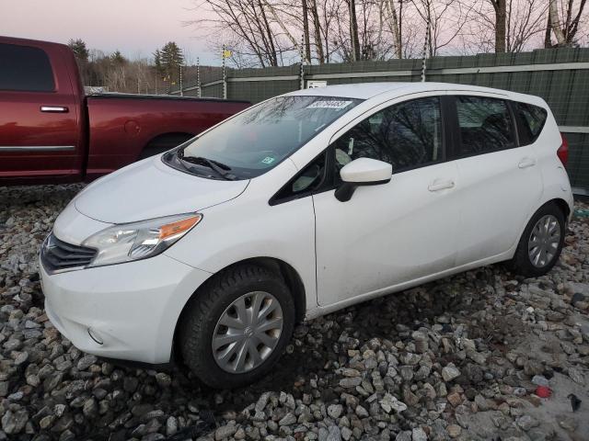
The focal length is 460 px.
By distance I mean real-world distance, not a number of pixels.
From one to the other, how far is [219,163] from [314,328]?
4.17 ft

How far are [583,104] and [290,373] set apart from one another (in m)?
6.10

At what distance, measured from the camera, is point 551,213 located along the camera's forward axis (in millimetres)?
3781

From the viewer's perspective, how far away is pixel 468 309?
3.43 metres

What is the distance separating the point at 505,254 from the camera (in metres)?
3.60

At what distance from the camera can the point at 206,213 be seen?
7.44 ft

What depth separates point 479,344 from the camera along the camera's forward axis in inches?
117

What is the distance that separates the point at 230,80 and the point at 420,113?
30.2ft

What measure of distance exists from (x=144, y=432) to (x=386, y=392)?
1266 millimetres

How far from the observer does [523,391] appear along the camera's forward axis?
99.5 inches

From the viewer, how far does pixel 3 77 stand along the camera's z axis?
488 centimetres

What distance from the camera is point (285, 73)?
10.1 meters

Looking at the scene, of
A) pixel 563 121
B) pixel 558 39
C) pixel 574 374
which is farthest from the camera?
pixel 558 39

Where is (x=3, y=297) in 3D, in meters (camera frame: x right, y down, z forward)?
(-2.17, 0.57, 3.39)

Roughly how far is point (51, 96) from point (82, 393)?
12.2 feet

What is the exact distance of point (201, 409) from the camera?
2357 millimetres

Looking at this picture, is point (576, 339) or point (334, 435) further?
point (576, 339)

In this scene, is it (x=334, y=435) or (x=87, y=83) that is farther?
(x=87, y=83)

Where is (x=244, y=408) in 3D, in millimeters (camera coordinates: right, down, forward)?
(-262, 982, 2375)

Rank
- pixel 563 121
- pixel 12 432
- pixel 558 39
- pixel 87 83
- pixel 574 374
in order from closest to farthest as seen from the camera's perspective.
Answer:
pixel 12 432 → pixel 574 374 → pixel 563 121 → pixel 558 39 → pixel 87 83

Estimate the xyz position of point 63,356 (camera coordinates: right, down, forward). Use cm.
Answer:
(-138, 81, 272)

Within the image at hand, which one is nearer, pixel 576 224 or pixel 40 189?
pixel 576 224

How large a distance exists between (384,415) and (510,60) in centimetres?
641
